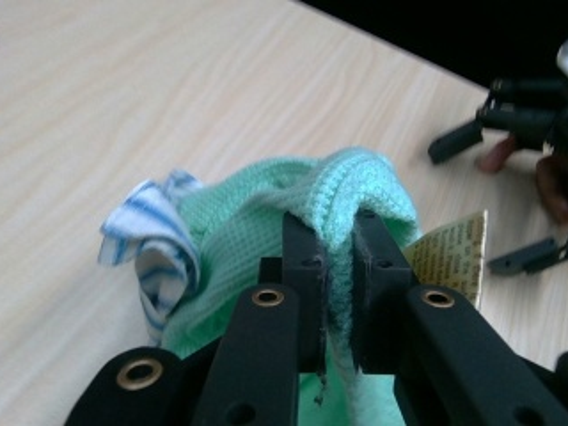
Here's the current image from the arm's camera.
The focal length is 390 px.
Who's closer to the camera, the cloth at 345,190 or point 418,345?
point 418,345
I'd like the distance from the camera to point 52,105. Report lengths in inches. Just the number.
10.5
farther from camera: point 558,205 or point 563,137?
point 558,205
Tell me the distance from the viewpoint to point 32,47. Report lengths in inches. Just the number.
11.7
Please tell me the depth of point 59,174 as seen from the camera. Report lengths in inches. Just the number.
9.3
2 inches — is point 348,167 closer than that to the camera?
No.
